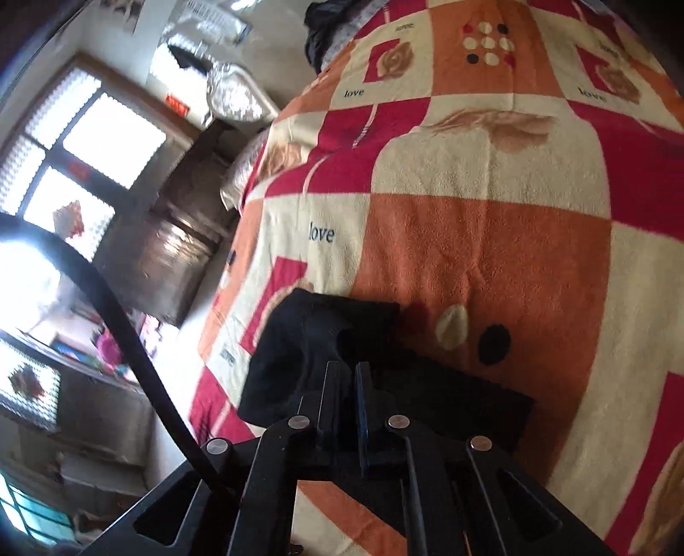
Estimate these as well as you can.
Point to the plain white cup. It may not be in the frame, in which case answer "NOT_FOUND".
NOT_FOUND
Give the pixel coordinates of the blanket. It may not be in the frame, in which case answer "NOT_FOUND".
x=470, y=239
